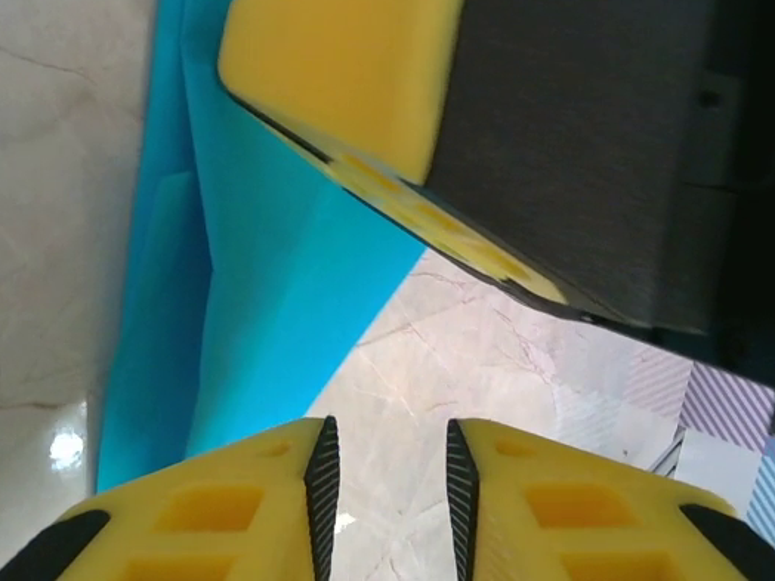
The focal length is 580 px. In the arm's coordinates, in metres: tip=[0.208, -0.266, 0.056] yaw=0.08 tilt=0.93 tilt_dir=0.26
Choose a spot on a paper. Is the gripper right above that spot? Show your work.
Paper: at (262, 300)
Where the gripper would land: (232, 370)
Error right in the image ≈ 0.009 m
Error up in the image ≈ 0.011 m
Image right, in the arm's axes = (cos(yaw), sin(yaw)) = (cos(0.08), sin(0.08)) = (0.997, 0.080)
Image up, in the arm's axes = (-sin(yaw), cos(yaw)) = (-0.080, 0.997)
Move = error right × image right + error up × image up = 0.009 × (0.997, 0.080) + 0.011 × (-0.080, 0.997) = (0.008, 0.012) m
Target = tip + move = (0.208, -0.266) + (0.008, 0.012) = (0.216, -0.254) m
Distance to move = √(0.008² + 0.012²) = 0.014 m
Lined up (within 0.02 m)? 0.014 < 0.02, so yes
